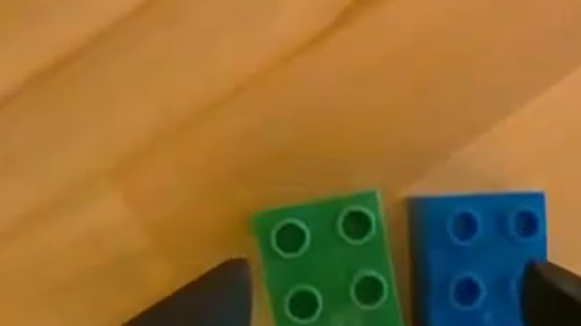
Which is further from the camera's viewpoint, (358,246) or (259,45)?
(259,45)

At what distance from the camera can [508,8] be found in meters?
0.173

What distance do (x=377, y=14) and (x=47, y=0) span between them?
8.8 cm

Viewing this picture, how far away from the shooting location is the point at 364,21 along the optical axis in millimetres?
170

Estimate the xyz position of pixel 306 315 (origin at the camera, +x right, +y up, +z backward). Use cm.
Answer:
(0.4, -3.6, -14.2)

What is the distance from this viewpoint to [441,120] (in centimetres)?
17.0

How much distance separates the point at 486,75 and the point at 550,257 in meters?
0.056

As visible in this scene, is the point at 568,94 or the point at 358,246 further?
the point at 568,94

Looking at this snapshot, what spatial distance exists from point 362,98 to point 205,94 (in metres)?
0.043

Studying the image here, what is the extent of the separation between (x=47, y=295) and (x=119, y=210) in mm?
28

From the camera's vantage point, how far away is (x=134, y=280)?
0.528 feet

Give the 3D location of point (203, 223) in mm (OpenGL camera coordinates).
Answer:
(-23, -16, -163)

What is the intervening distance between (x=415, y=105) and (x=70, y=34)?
0.094 meters

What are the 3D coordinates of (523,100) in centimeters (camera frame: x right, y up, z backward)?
(6.8, 1.8, -17.2)

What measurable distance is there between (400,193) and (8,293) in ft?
0.349

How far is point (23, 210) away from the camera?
160 millimetres

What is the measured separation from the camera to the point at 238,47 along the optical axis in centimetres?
16.6

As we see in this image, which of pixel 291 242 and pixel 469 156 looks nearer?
pixel 291 242

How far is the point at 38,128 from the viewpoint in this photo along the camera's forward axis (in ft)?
0.529

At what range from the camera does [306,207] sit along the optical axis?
144mm

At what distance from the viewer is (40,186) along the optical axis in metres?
0.160
